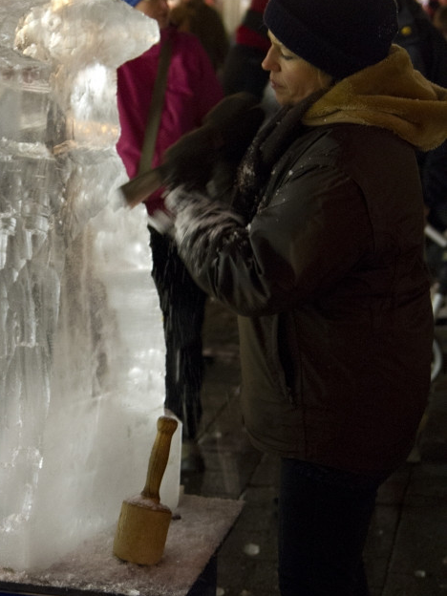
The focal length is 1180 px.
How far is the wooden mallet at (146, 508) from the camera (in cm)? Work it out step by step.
Opposite edges: (168, 415), (135, 565)
True size ≈ 31.2 cm
Apparent size = √((168 − 135)² + (565 − 415)²) = 154 px
Depth = focal length × true size / apparent size = 1180 × 31.2 / 154 = 239.1 cm
